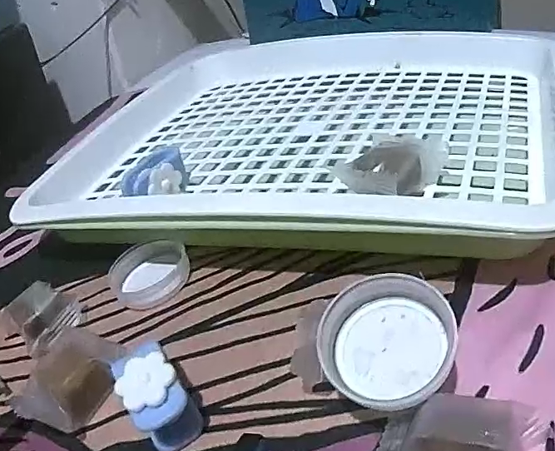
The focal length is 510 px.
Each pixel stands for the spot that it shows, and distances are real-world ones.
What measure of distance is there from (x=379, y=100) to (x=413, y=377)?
24.0cm

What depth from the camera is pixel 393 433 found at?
0.144m

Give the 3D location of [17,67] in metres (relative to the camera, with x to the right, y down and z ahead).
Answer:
(-0.335, -0.202, 0.562)

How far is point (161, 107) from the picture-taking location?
409mm

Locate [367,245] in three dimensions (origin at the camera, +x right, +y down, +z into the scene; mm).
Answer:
(37, 8, 212)

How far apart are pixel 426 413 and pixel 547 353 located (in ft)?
0.187

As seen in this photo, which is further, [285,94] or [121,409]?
[285,94]

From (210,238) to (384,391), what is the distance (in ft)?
0.409

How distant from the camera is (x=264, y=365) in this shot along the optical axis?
18.5cm

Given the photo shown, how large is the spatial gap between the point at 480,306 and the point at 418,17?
1.256ft

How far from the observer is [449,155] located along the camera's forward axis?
0.249 meters

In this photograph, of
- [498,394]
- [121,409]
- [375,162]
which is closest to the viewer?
[498,394]

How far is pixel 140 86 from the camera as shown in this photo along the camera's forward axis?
0.588m

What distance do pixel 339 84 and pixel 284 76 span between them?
0.064m

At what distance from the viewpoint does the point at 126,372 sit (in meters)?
0.166

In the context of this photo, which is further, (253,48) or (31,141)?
(31,141)

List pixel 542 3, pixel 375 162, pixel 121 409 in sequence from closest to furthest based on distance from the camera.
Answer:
1. pixel 121 409
2. pixel 375 162
3. pixel 542 3

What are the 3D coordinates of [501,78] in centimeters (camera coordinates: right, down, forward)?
(15.6, -11.3, 34.1)

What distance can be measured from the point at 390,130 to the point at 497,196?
0.096 metres

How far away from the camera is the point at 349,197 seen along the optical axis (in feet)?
0.633

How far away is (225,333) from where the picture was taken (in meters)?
0.205

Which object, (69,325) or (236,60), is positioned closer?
(69,325)

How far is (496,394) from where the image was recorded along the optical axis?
0.146 metres
